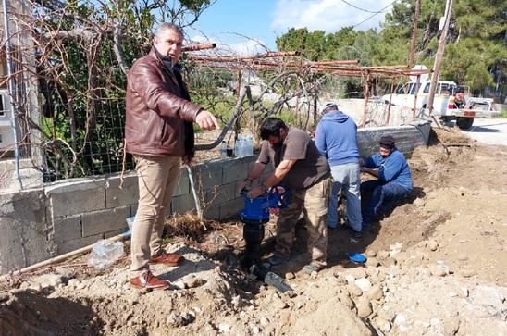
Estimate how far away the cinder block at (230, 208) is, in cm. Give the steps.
Endpoints: (219, 213), (243, 204)
Real span ≈ 32.9 cm
Apparent span = √((243 − 219)² + (213 − 204)²) = 26 px
Focal length ≈ 390 px
Depth = focal length × real span ÷ apparent span = 390 × 32.9 ÷ 26 = 493.5 cm
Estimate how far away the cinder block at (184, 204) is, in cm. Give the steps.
Endpoints: (171, 204), (194, 204)
Real span ≈ 26.3 cm
Apparent span = 194 − 171 = 23 px
Depth = focal length × real span ÷ apparent span = 390 × 26.3 ÷ 23 = 446.0 cm
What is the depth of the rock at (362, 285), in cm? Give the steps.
Endpoints: (356, 279), (368, 290)
Real span ≈ 15.4 cm
Apparent span = √((368 − 356)² + (290 − 279)²) = 16 px
Depth = focal length × real span ÷ apparent span = 390 × 15.4 ÷ 16 = 375.4 cm
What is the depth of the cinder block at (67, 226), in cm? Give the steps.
Endpoints: (53, 228), (81, 228)
Real span ≈ 25.4 cm
Apparent span = 81 − 53 = 28 px
Depth = focal length × real span ÷ apparent span = 390 × 25.4 ÷ 28 = 353.8 cm
